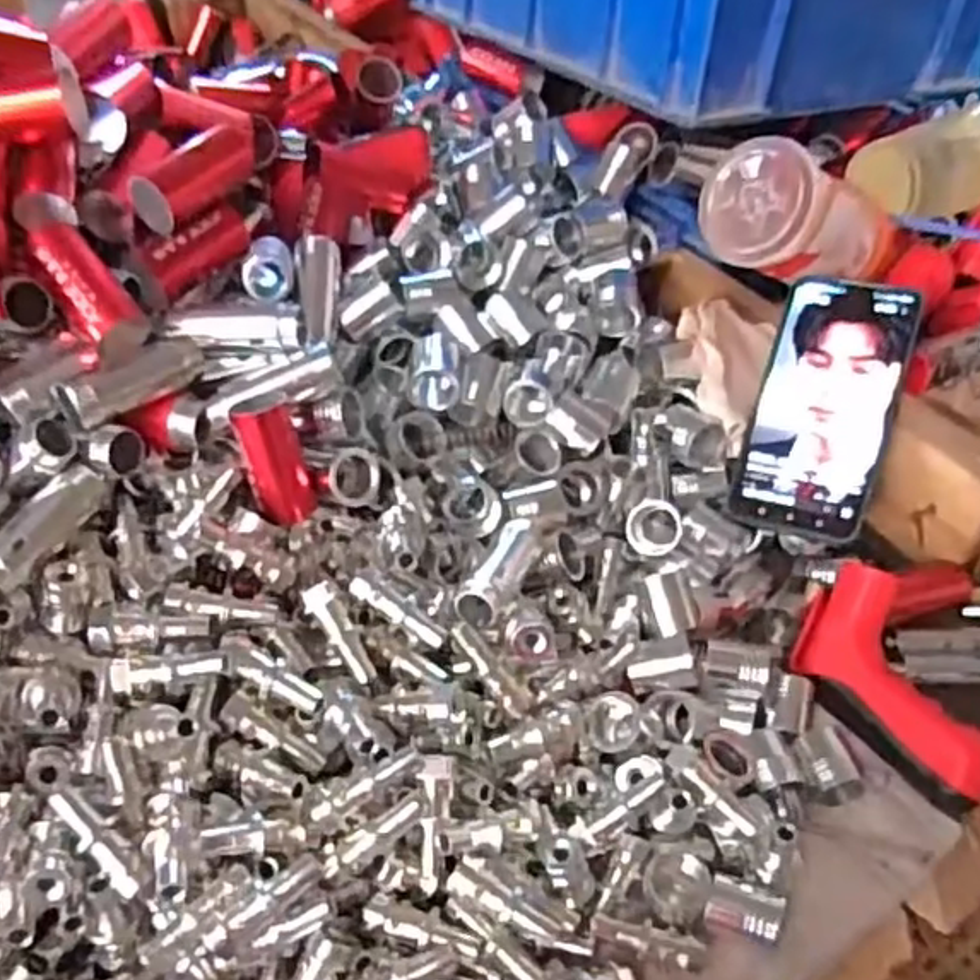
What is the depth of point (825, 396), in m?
0.557
